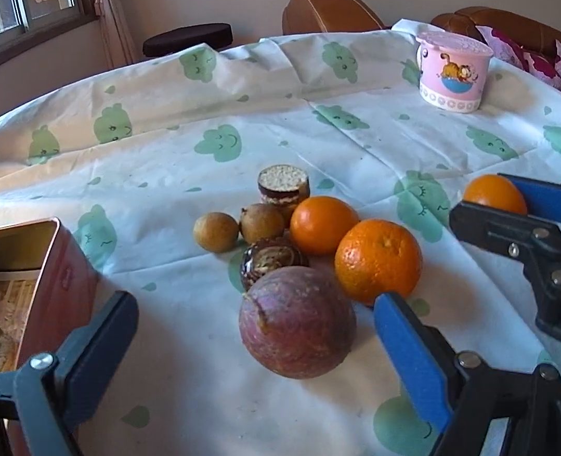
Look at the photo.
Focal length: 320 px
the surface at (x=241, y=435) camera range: 11.5 cm
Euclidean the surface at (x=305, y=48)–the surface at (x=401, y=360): 37.7 cm
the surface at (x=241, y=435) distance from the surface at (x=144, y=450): 4.4 cm
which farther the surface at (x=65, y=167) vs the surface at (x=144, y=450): the surface at (x=65, y=167)
